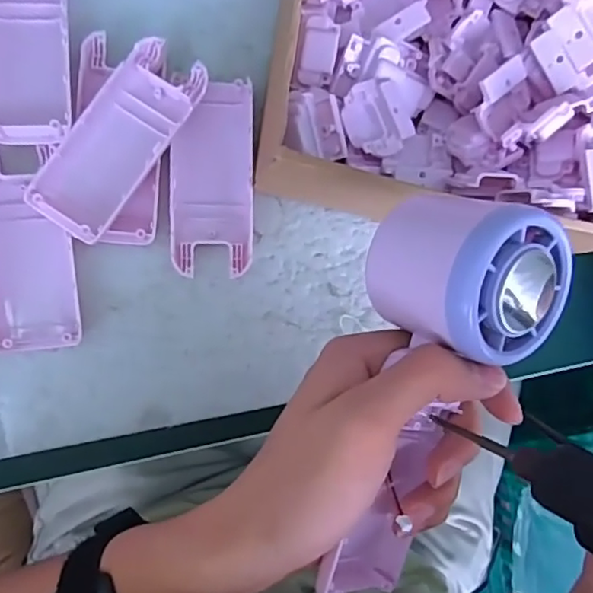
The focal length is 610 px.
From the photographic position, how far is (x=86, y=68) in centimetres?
31.7

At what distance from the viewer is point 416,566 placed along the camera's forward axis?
1.500 ft

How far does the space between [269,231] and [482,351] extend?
160 millimetres

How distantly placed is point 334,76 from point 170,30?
96mm

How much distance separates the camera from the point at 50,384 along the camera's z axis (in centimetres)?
31.5

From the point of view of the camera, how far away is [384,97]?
0.316 meters

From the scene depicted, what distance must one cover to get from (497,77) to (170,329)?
21.1 cm

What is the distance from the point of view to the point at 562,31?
31.0 cm

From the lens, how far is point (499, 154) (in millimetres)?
324

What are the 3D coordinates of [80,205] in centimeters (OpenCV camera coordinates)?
(-11.0, -4.5, 30.7)

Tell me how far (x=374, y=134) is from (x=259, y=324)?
0.117 meters

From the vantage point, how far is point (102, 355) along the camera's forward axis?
321 mm

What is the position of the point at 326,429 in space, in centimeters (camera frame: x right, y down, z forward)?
(1.0, 4.6, 20.7)

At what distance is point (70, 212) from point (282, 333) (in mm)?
127

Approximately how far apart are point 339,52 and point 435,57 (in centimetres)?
5.2

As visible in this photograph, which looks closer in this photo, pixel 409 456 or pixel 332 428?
pixel 332 428

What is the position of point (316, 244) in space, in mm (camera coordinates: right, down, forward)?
(11, -28, 342)

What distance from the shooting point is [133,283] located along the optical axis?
325 mm

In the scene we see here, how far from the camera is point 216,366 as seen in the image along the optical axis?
33.0 centimetres
